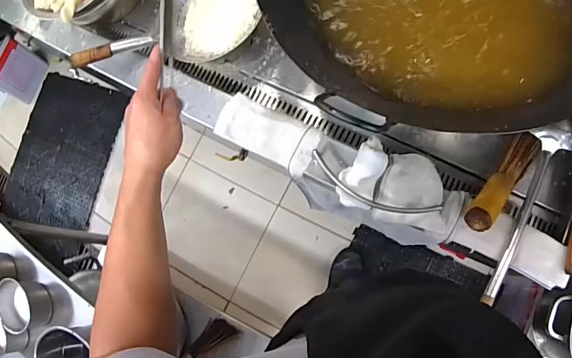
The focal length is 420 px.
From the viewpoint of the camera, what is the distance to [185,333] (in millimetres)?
1328

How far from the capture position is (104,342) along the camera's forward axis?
1.258 feet

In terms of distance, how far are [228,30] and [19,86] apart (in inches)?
67.08

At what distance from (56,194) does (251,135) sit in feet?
4.785

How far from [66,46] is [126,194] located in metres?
0.748

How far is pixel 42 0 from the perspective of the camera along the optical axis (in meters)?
0.814

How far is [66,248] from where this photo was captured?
174.7cm

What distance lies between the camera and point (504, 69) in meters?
0.579

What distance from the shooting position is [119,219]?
414mm

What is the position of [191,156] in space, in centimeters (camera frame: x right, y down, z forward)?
(-38.6, -8.5, 168.1)

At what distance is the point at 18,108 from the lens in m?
1.973

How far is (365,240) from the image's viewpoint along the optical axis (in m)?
1.506

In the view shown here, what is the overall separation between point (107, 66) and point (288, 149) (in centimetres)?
48.4

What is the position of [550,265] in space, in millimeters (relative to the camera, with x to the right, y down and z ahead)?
(479, 172, 653)

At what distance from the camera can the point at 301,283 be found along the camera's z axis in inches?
58.81

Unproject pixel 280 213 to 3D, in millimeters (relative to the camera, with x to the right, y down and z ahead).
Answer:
(-21, 129, 1572)

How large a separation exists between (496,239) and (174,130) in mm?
570
